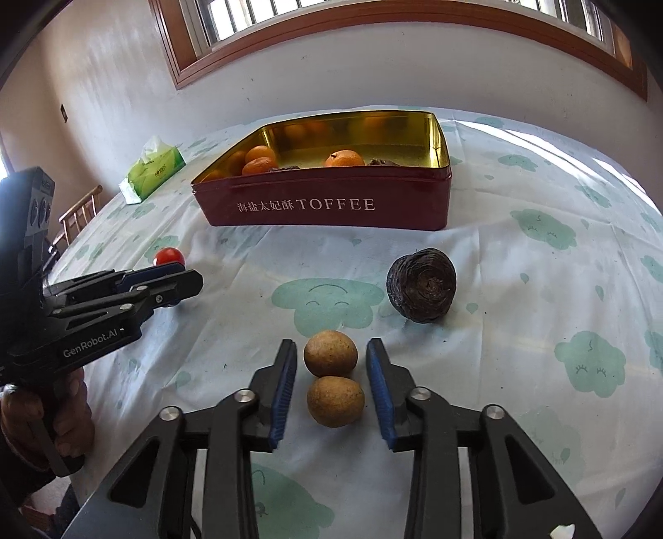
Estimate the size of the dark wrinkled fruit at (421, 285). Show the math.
Actual size ≈ 3.6 cm
Edge pixels: (411, 254), (434, 321)
Size in the image = √((434 - 411)² + (321 - 254)²) = 71 px
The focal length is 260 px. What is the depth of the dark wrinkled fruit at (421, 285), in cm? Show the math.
Depth = focal length · actual size / size in the image = 260 · 3.6 / 71 = 13.2 cm
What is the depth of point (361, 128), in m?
0.287
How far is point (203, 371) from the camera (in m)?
0.138
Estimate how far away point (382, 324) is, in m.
0.138
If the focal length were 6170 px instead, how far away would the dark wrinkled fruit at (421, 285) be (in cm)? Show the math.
Depth = focal length · actual size / size in the image = 6170 · 3.6 / 71 = 312.8 cm
